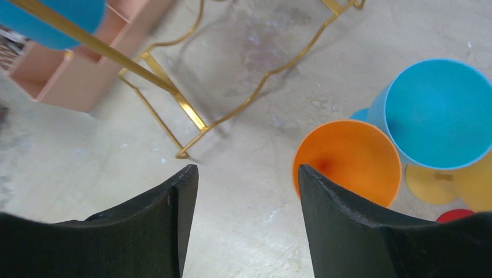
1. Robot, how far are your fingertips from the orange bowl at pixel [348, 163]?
6.6 in
